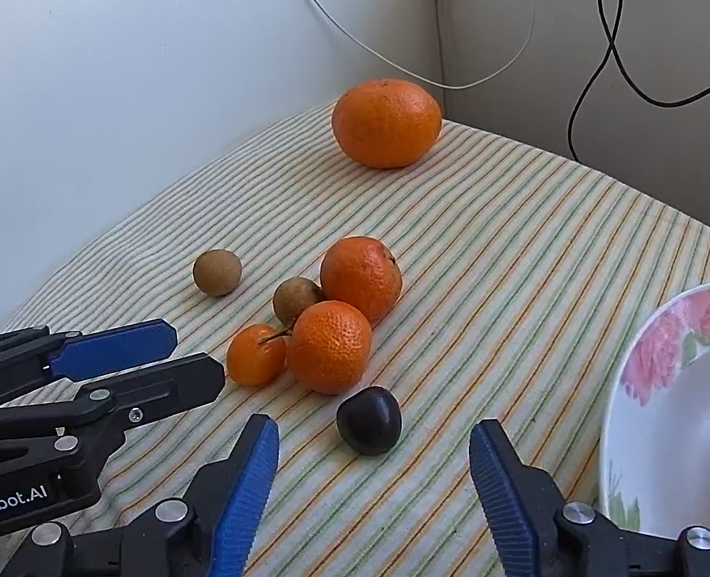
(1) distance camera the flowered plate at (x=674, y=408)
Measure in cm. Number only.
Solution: 12.5
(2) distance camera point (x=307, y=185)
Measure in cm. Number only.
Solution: 29.2
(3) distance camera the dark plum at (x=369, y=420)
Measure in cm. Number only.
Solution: 14.9
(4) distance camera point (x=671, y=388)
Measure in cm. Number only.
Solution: 12.7
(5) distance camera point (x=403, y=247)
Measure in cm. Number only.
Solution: 23.4
